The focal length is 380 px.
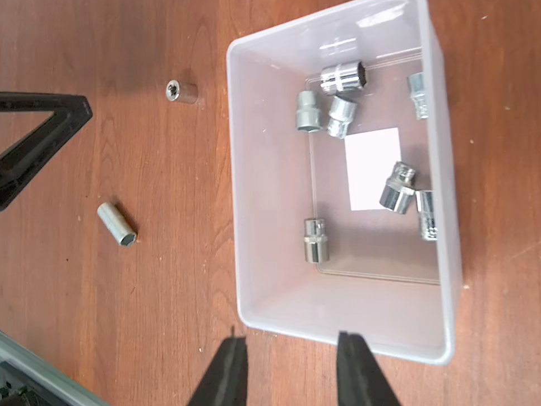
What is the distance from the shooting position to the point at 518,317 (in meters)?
0.20

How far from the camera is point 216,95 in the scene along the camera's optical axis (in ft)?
1.01

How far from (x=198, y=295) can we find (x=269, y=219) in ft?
0.45

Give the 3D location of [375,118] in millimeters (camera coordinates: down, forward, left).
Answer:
(-50, 228, -66)

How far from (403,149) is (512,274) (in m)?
0.08

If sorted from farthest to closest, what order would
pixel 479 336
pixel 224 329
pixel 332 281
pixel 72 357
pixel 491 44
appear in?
pixel 72 357, pixel 224 329, pixel 332 281, pixel 479 336, pixel 491 44

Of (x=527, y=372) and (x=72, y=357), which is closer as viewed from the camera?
(x=527, y=372)

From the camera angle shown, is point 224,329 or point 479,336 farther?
point 224,329

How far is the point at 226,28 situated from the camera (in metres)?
0.29

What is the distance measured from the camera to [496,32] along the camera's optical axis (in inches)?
7.26

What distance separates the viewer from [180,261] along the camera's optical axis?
34.7 cm

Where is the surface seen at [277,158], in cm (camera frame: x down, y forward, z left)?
(-2.7, 23.4, -0.5)

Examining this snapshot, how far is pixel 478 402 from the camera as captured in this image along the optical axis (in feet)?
0.70

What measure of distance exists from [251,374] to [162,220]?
145 mm

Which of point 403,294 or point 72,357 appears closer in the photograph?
point 403,294

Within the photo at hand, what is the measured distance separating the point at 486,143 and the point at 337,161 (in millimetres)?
90

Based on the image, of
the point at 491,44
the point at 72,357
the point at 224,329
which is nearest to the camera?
the point at 491,44

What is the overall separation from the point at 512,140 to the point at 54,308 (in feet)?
1.67

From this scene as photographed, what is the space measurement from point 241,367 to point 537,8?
0.677ft

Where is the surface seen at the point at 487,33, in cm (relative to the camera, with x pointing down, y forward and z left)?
(-8.5, 18.7, -11.7)

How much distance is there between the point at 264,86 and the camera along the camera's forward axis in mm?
223

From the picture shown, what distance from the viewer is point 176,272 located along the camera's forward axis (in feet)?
1.15

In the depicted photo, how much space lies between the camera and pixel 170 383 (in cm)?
36.7
